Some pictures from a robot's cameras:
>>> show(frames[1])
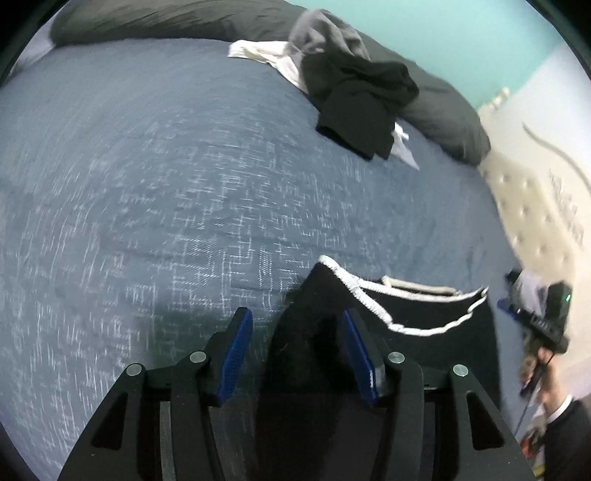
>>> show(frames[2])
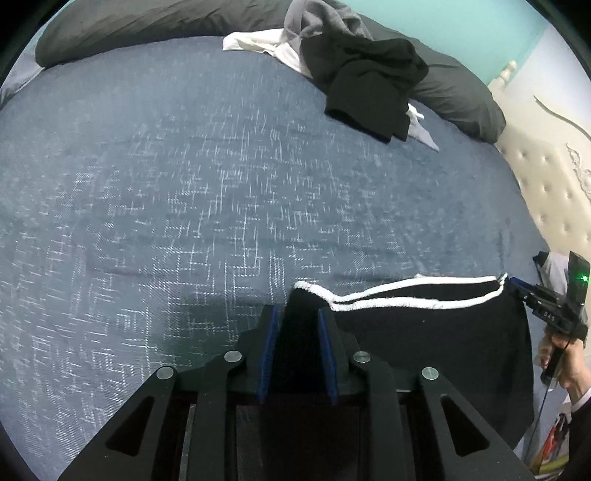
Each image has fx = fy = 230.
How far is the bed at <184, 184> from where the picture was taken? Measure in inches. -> 6.3
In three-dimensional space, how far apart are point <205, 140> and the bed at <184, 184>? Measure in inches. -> 2.4
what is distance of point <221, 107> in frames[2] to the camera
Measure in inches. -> 8.7
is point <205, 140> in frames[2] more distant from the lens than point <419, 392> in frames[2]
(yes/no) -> yes
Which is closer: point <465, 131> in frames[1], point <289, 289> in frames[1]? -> point <289, 289> in frames[1]
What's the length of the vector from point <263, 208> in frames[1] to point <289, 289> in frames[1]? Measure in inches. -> 3.2
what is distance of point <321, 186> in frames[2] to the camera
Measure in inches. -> 8.3
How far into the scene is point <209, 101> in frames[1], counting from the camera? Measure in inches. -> 9.9
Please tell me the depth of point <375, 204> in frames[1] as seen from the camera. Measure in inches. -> 12.2
